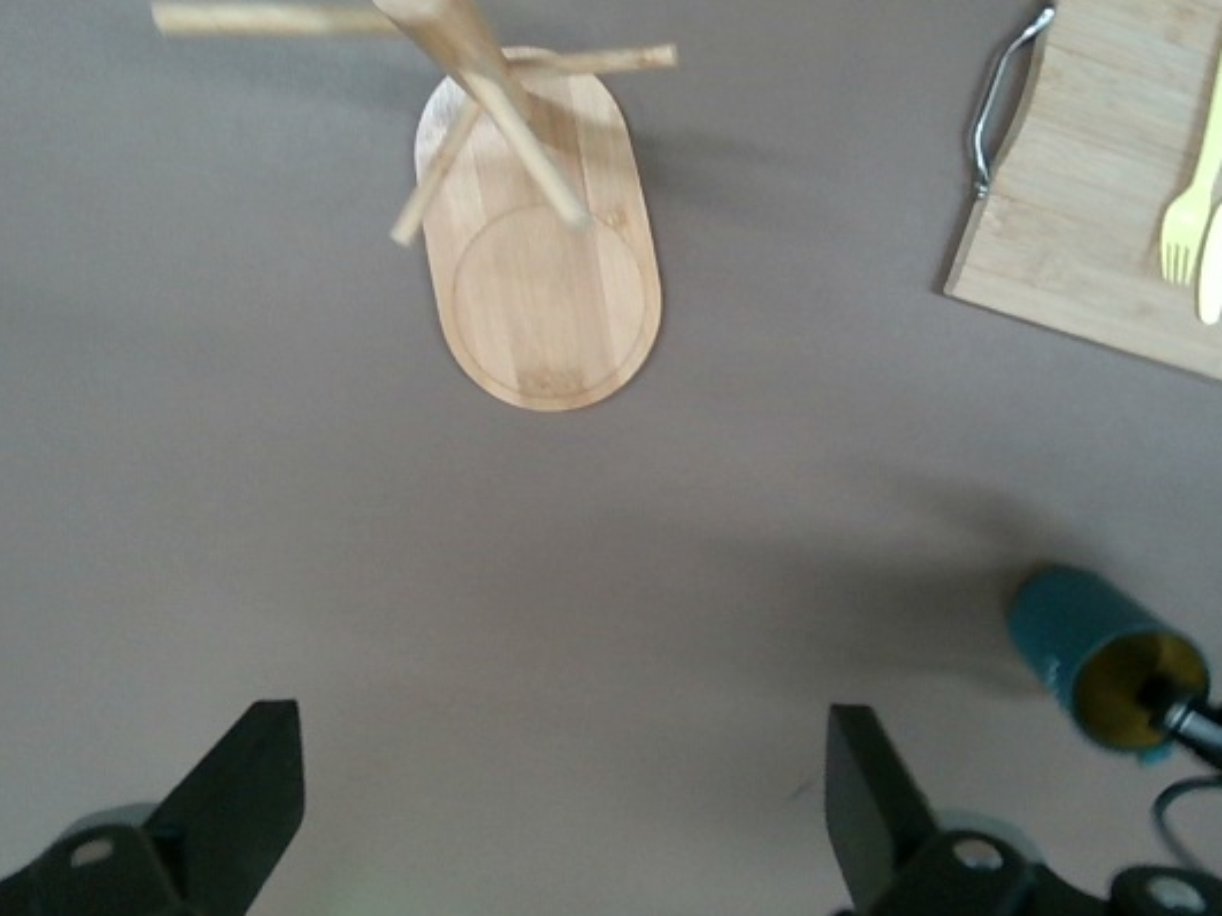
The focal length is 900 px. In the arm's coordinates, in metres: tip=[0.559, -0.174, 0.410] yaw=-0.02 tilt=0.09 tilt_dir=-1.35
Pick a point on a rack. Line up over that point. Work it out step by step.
Rack: pixel (544, 261)
Spot straight below the gripper: (589, 406)
Gap right in the picture ≈ -0.025 m
Gap up in the picture ≈ 0.092 m
Picture right, in the arm's axes = (cos(yaw), sin(yaw)) = (cos(-0.02), sin(-0.02)) = (1.000, -0.020)
Picture up, in the arm's axes = (-sin(yaw), cos(yaw)) = (0.020, 1.000)
Move = gap right × picture right + gap up × picture up = -0.025 × (1.000, -0.020) + 0.092 × (0.020, 1.000) = (-0.023, 0.092) m
New position = tip + move = (0.559, -0.174) + (-0.023, 0.092) = (0.536, -0.082) m
Distance to move = √((-0.023)² + 0.092²) = 0.095 m
Lined up before the move (within 0.02 m)? 0.095 ≥ 0.02, so no
